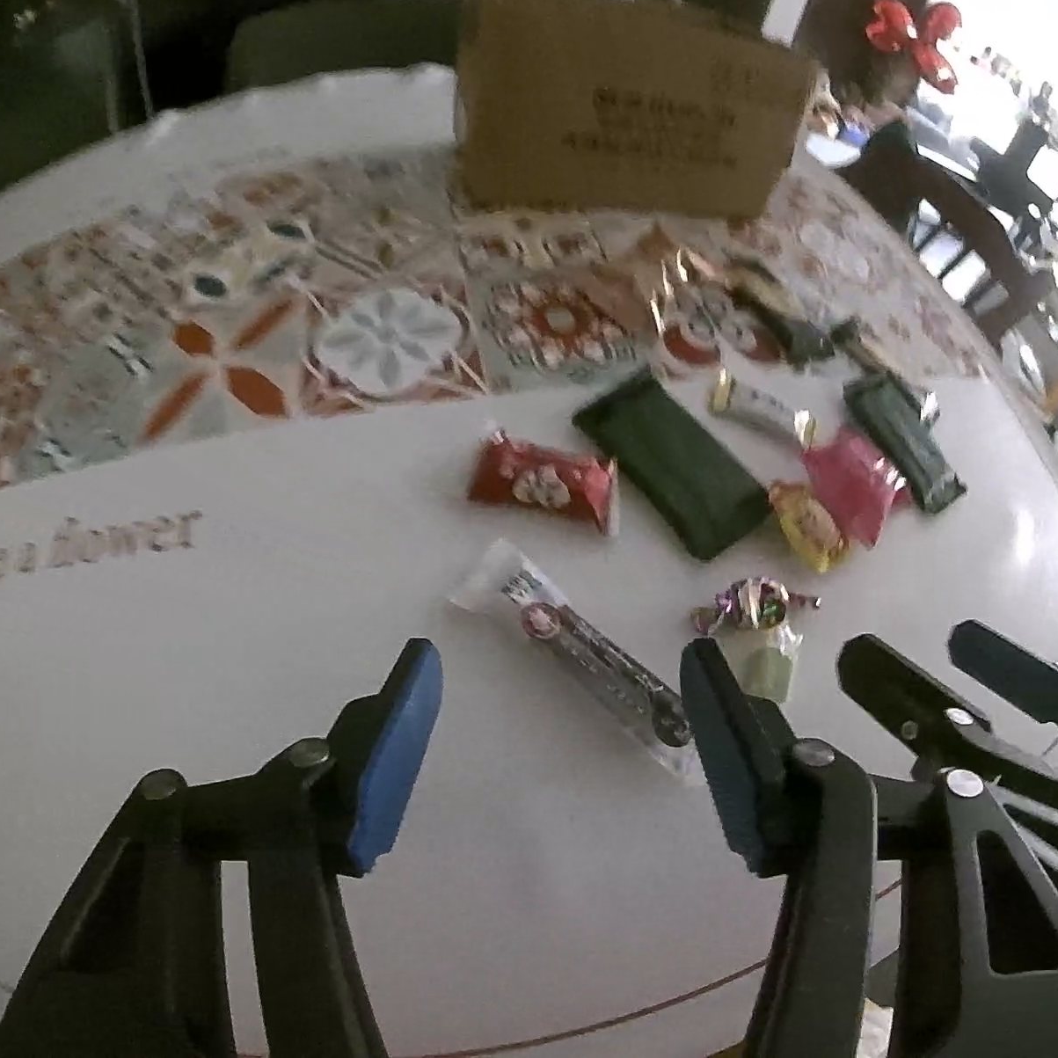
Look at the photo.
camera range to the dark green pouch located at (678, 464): 226 millimetres
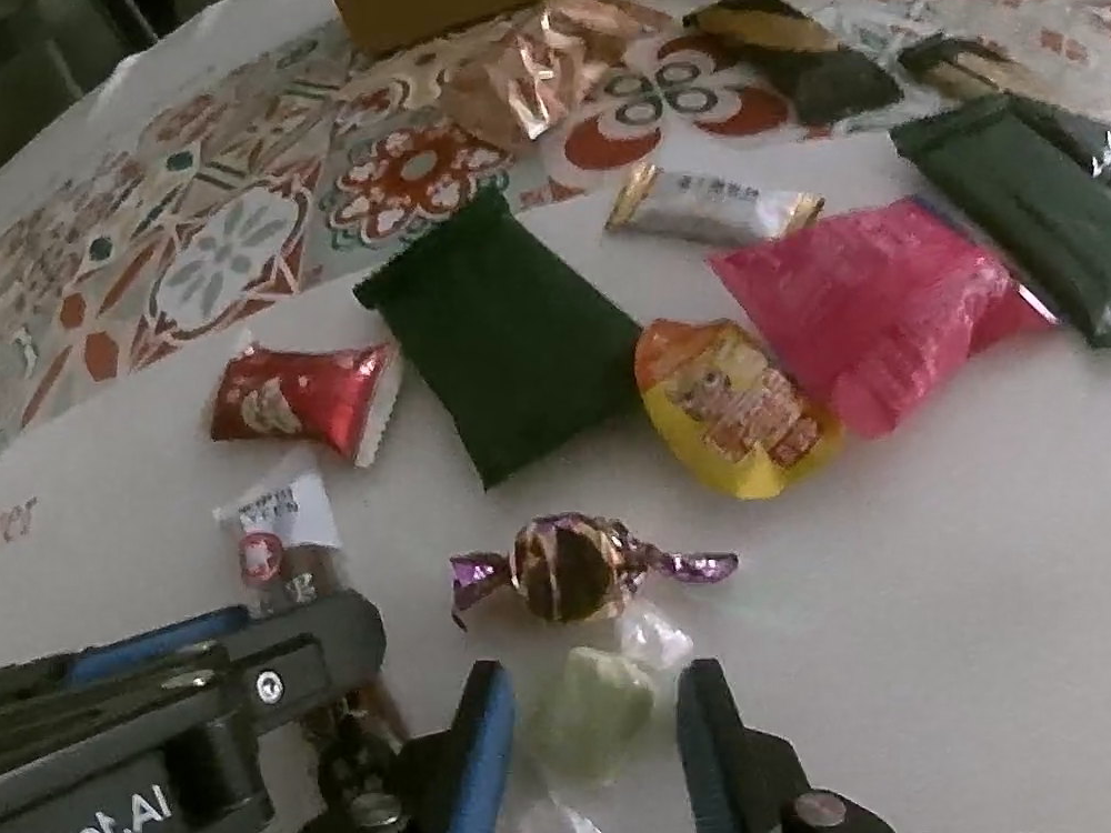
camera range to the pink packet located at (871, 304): 128 millimetres
